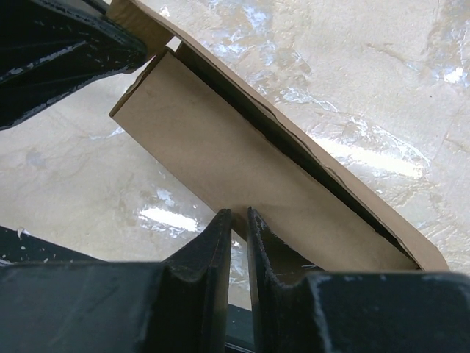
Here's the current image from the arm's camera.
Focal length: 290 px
The plain brown cardboard paper box at (213,146) is on the left or the right of the end effector?
Answer: In the photo, the plain brown cardboard paper box at (213,146) is found to the left of the gripper.
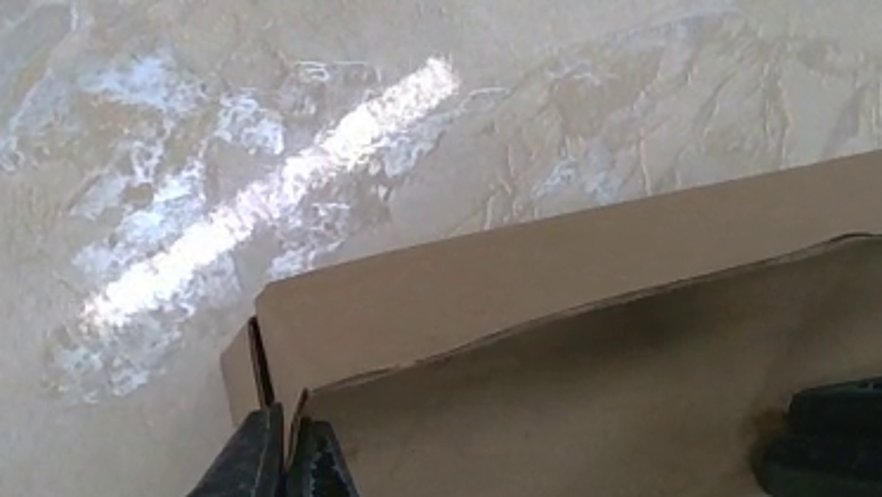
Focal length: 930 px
The plain brown cardboard paper box at (559,384) is on the left or the right of the end effector?
Answer: In the photo, the plain brown cardboard paper box at (559,384) is found to the right of the gripper.
